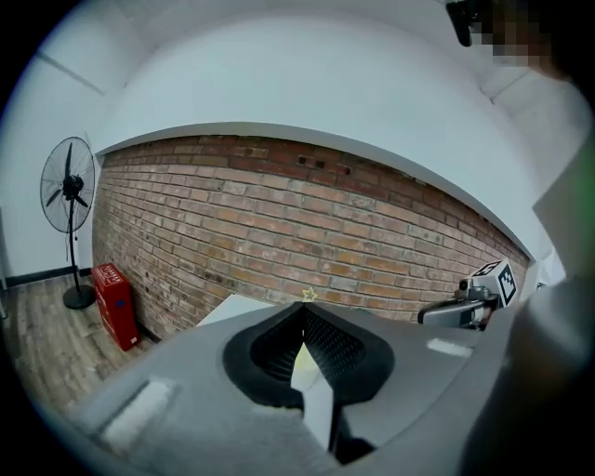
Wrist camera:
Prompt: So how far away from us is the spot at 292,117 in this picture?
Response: The spot at 292,117 is at a depth of 397 mm.

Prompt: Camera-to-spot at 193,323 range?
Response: The distance from the camera to the spot at 193,323 is 599 mm.

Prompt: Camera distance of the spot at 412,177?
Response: Looking through the camera, the spot at 412,177 is about 520 mm away.

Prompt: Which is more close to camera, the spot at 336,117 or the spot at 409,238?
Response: Between the spot at 336,117 and the spot at 409,238, the one closer to the camera is the spot at 336,117.

